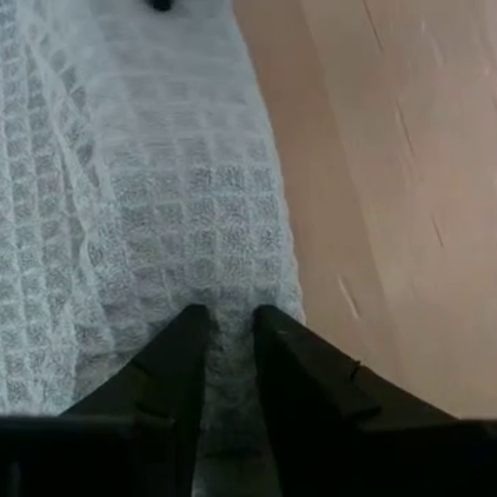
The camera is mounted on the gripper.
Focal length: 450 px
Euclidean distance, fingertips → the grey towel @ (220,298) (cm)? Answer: 1.0 cm
